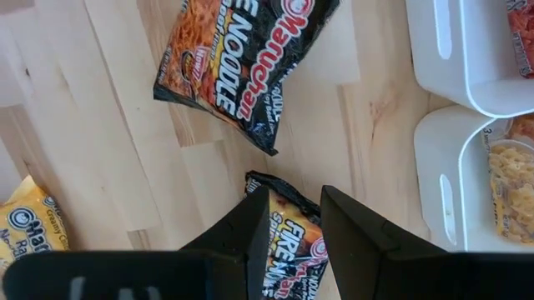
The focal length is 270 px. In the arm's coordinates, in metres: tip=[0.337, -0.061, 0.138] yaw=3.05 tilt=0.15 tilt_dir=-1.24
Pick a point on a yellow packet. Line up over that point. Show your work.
Yellow packet: pixel (32, 228)
Where the gripper would land: (291, 136)
Error right in the image ≈ -0.252 m
Error up in the image ≈ -0.091 m
Image right, in the arm's axes = (cos(yaw), sin(yaw)) = (cos(3.05), sin(3.05)) = (-0.996, 0.091)
Image up, in the arm's axes = (-sin(yaw), cos(yaw)) = (-0.091, -0.996)
Move = error right × image right + error up × image up = -0.252 × (-0.996, 0.091) + (-0.091) × (-0.091, -0.996) = (0.259, 0.068) m
Goal = tip + move = (0.337, -0.061) + (0.259, 0.068) = (0.596, 0.007) m
Length of the move = √(0.259² + 0.068²) = 0.268 m
Already lined up (within 0.02 m)? 0.268 ≥ 0.02, so no
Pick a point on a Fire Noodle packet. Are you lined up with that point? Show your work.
Fire Noodle packet: pixel (242, 40)
Where the gripper would land: (291, 136)
Error right in the image ≈ -0.036 m
Error up in the image ≈ 0.075 m
Image right, in the arm's axes = (cos(yaw), sin(yaw)) = (cos(3.05), sin(3.05)) = (-0.996, 0.091)
Image up, in the arm's axes = (-sin(yaw), cos(yaw)) = (-0.091, -0.996)
Move = error right × image right + error up × image up = -0.036 × (-0.996, 0.091) + 0.075 × (-0.091, -0.996) = (0.029, -0.078) m
Goal = tip + move = (0.337, -0.061) + (0.029, -0.078) = (0.366, -0.139) m
Length of the move = √(0.029² + (-0.078)²) = 0.083 m
Lined up (within 0.02 m)? 0.083 ≥ 0.02, so no
